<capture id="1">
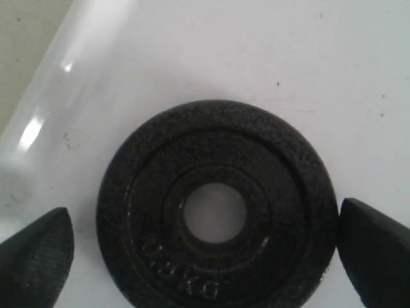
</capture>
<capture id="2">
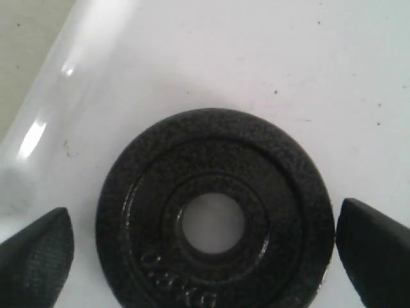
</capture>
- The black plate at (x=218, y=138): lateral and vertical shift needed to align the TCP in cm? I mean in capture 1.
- Right 0.6 cm and up 3.0 cm.
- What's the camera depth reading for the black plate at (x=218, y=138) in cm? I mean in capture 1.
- About 12.3 cm.
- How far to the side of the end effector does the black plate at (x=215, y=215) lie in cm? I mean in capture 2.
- Right 0.5 cm.
